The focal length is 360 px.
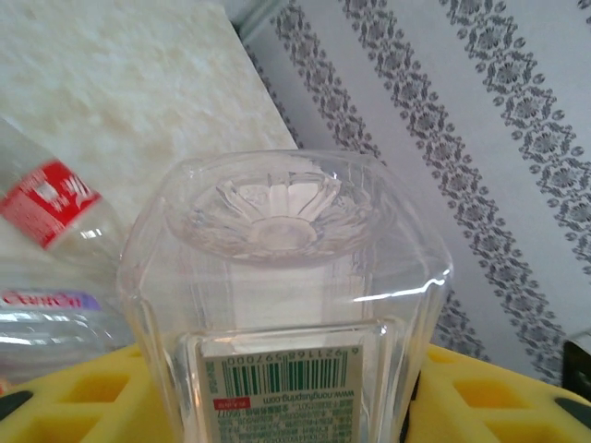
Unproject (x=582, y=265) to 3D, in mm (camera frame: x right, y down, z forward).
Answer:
(457, 64, 560)

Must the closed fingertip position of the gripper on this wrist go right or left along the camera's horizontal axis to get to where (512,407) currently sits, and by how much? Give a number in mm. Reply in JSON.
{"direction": "right", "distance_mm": 41}

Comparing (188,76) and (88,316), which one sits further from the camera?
(188,76)

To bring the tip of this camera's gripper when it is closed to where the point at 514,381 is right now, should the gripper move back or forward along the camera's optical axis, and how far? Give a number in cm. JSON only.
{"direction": "back", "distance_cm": 2.4}

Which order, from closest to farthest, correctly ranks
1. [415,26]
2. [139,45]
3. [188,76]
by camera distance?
[139,45], [188,76], [415,26]

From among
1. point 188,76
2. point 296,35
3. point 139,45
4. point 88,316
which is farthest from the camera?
point 296,35

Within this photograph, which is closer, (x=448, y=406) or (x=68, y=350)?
(x=448, y=406)

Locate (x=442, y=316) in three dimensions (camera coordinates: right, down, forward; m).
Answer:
(0.299, 0.179, 0.705)

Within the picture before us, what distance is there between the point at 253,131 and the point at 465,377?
0.568 meters

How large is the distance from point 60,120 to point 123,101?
0.085 metres

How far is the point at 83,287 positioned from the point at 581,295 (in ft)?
2.293

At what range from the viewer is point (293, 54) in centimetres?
71.5

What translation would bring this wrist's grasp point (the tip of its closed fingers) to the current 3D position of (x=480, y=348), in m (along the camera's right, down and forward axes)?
(0.362, 0.201, 0.590)

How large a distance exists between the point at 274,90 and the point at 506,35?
0.419 meters

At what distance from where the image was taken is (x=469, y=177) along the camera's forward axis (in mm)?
611

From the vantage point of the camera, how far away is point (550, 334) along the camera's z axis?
24.11 inches

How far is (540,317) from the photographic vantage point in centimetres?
61.4

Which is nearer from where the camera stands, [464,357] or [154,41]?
[464,357]

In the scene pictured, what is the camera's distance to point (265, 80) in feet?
2.501

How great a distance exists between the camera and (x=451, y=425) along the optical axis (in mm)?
64

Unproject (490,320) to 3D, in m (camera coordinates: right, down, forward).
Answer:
(0.369, 0.176, 0.660)

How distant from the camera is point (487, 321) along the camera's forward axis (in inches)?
26.11

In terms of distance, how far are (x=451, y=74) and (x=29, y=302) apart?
2.058 feet

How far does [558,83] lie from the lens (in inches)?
20.22

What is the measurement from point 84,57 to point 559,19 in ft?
2.028

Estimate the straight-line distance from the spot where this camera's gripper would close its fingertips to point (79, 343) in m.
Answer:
0.244

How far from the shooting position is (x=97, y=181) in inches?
14.55
